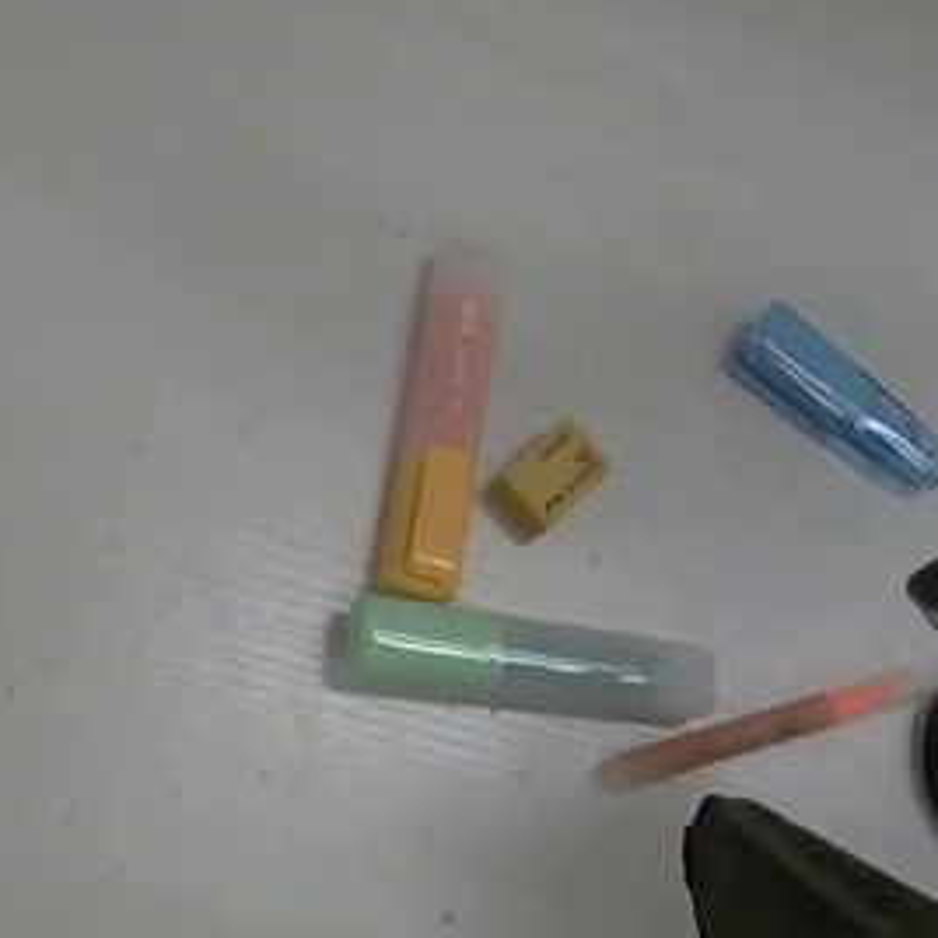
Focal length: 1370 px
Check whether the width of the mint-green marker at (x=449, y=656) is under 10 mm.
No.
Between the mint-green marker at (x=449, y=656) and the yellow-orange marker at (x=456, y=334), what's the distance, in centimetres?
10.4 cm.
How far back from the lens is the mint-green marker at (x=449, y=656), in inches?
15.3 in.
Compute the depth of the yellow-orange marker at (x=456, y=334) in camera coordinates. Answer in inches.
16.5 in.
